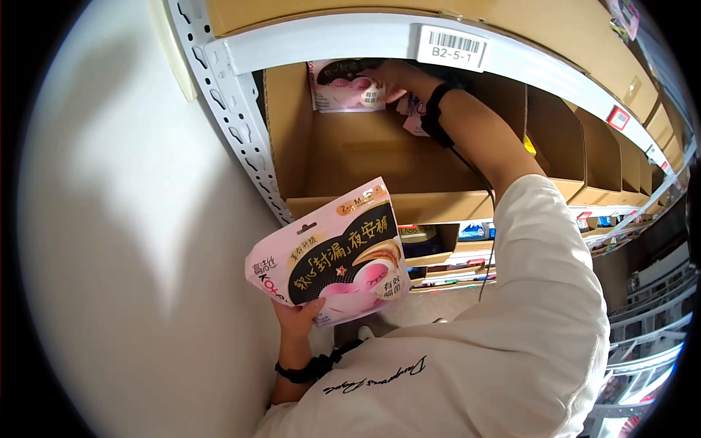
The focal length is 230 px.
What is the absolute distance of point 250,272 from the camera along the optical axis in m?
0.260

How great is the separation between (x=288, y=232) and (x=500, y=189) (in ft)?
0.893

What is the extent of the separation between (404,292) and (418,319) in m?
1.332

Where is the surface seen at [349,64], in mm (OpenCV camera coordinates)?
(-32, -359, 444)

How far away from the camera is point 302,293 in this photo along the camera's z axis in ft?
0.907

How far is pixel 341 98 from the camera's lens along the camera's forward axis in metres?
0.531

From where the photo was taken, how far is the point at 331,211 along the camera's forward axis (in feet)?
0.876

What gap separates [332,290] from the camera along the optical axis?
28.3 cm

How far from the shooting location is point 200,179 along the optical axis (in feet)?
0.789

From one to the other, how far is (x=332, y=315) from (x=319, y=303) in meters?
0.047

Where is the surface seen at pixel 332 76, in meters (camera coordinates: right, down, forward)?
(-0.073, -0.341, 0.468)

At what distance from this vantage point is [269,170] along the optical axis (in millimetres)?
315

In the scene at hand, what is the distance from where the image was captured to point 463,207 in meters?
0.368

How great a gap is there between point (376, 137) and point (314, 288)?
0.391 metres

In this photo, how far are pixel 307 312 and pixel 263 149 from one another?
236 millimetres

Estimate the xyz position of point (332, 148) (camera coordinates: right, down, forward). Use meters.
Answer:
(-0.073, -0.162, 0.522)

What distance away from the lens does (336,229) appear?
0.269m
